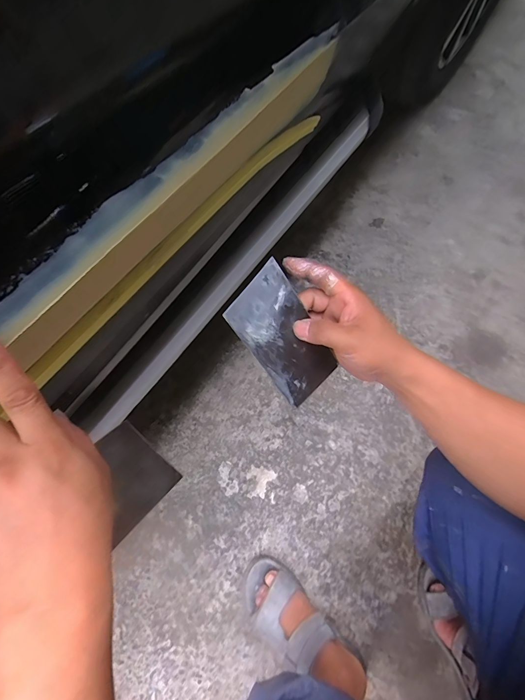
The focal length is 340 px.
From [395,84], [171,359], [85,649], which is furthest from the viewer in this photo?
[395,84]

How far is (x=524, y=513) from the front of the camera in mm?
322

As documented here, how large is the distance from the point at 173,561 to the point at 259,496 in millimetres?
200

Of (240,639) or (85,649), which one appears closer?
(85,649)

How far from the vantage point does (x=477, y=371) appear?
0.787m

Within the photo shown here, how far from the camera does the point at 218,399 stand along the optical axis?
2.470ft

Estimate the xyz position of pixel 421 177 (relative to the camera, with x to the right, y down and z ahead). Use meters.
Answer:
(0.469, -0.507, 1.016)

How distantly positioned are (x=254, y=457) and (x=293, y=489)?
0.332ft

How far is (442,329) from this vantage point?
2.723ft

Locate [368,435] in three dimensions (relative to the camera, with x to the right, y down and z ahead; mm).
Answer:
(229, 185, 734)

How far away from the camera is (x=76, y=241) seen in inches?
9.04

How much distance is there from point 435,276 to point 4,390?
3.065 ft

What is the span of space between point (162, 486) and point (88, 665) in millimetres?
127

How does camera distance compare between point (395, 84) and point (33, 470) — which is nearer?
point (33, 470)

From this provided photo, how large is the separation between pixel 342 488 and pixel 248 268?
1.576 feet

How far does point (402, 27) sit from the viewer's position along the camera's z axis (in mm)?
664

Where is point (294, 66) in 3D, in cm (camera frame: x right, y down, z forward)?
(3.0, -26.1, 32.0)

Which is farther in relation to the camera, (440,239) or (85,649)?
(440,239)

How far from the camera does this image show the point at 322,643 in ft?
1.774

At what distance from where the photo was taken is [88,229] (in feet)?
0.761

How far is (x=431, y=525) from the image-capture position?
1.425ft

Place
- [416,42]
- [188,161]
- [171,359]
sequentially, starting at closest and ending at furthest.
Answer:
[188,161], [171,359], [416,42]

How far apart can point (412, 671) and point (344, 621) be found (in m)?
0.146
